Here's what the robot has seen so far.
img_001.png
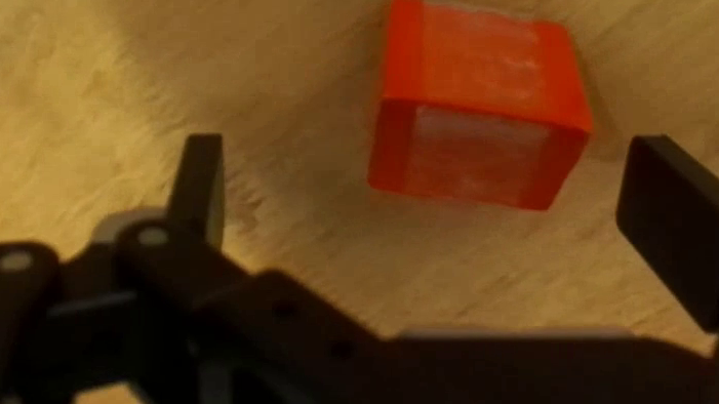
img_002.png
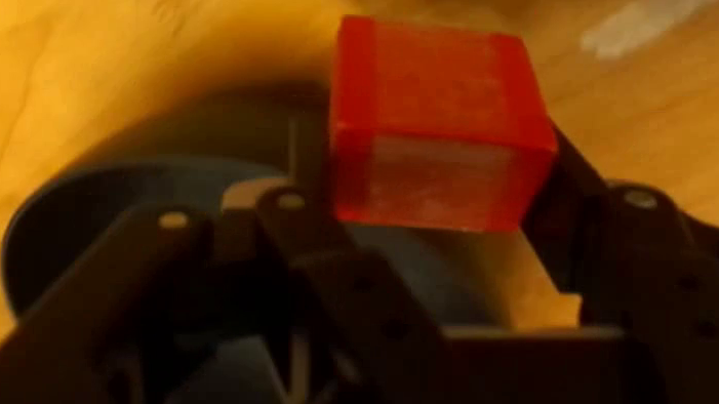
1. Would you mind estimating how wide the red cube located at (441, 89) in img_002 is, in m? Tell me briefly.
I'd estimate 0.044 m.
